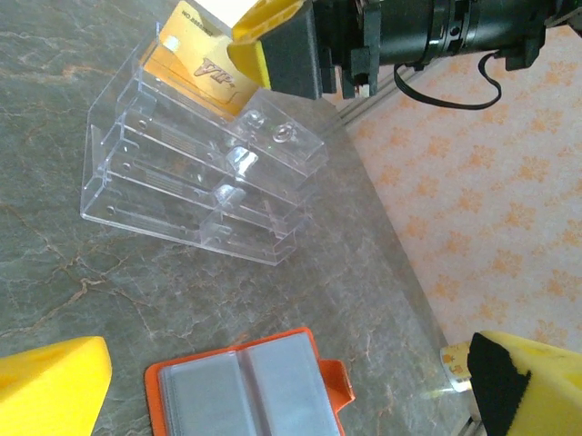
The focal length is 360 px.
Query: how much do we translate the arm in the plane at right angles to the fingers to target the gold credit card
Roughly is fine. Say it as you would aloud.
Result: eight centimetres to the left, six centimetres up
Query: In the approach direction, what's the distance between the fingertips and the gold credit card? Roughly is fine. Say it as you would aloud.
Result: twenty-one centimetres
